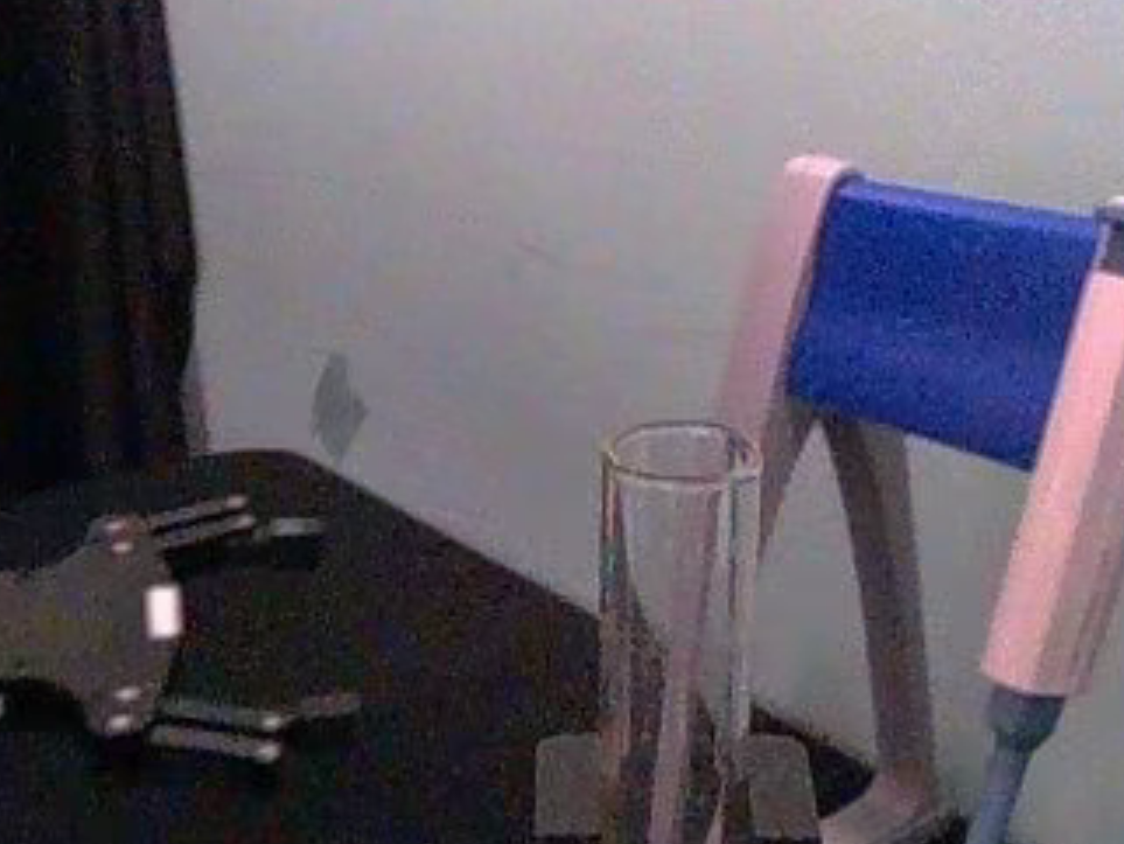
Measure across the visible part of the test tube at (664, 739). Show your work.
Physical span: about 1.4 cm
Endpoints: (603, 738), (740, 742)
Span in pixels = sqrt((740 - 603)^2 + (742 - 738)^2) = 137 px
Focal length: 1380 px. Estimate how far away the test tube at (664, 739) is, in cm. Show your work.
Distance = focal length * physical span / span in pixels = 1380 * 1.4 / 137 = 14.1 cm
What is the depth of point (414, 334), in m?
0.82
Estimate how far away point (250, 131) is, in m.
0.93
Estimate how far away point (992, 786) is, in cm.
34.3
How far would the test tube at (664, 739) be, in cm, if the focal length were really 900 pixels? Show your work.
Distance = focal length * physical span / span in pixels = 900 * 1.4 / 137 = 9.2 cm
